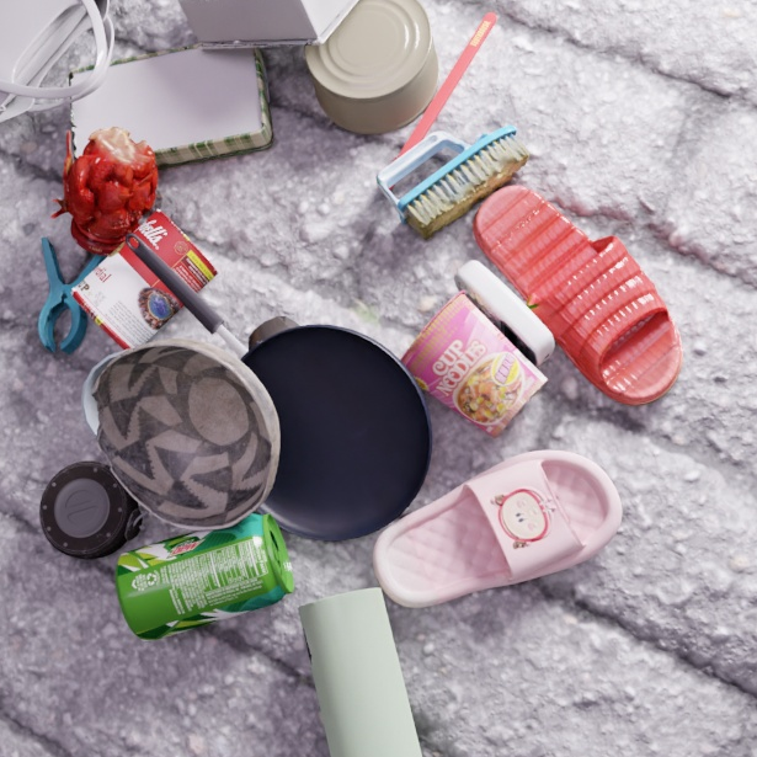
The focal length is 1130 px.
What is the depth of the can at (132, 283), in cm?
109.1
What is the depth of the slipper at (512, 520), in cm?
98.6
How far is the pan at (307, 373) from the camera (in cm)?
102.7
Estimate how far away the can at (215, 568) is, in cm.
101.1
